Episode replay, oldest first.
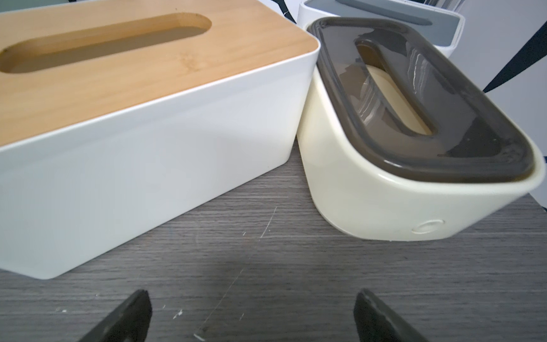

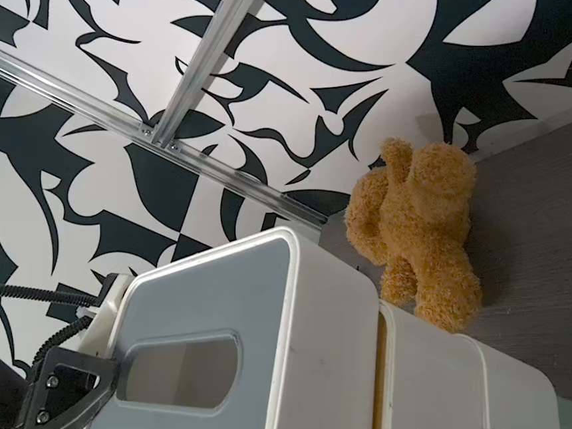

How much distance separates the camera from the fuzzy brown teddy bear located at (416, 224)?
59.6 cm
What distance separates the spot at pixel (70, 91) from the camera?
83.7 cm
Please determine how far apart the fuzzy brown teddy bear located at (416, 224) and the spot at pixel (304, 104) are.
25.9 cm
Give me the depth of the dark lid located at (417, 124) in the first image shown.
13.9 cm
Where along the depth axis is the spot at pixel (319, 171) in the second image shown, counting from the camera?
88.4 cm
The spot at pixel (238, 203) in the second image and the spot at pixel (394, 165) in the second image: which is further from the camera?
the spot at pixel (238, 203) in the second image
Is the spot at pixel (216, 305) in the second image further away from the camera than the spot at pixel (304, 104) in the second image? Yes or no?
no
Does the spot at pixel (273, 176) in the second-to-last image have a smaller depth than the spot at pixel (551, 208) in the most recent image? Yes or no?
yes
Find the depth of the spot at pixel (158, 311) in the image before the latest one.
12.4 cm
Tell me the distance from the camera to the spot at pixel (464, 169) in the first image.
11.7 cm
